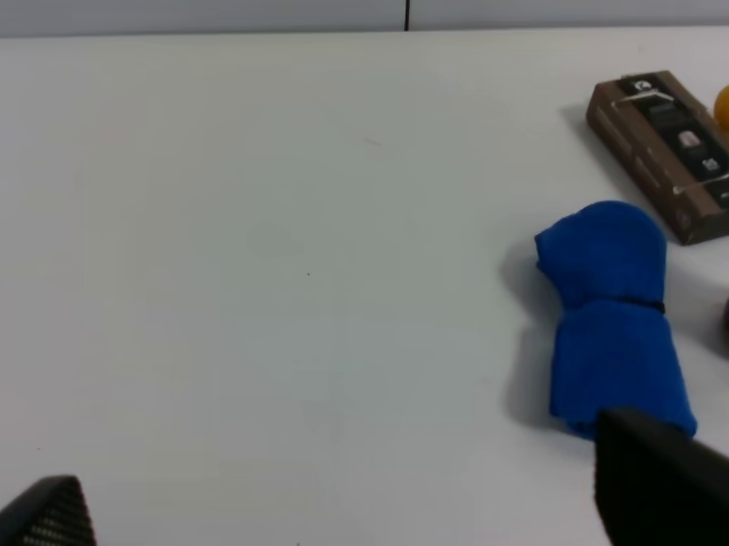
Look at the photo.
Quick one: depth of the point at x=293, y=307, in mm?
456

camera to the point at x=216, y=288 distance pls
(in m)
0.466

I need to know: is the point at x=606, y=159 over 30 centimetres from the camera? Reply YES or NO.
YES

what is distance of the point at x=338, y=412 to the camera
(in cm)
40.6

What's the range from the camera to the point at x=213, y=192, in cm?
52.6

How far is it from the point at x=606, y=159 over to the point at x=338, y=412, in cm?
30.8

